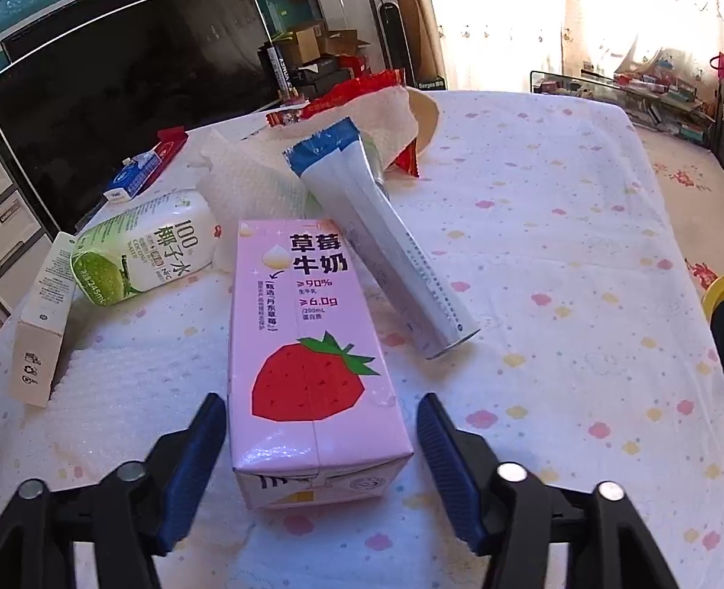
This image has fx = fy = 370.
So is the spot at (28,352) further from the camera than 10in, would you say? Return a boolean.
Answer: False
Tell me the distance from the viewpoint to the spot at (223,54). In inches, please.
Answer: About 58.1in from the camera.
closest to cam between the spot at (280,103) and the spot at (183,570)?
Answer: I'd say the spot at (183,570).
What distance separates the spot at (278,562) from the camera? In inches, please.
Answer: Its depth is about 3.9in.
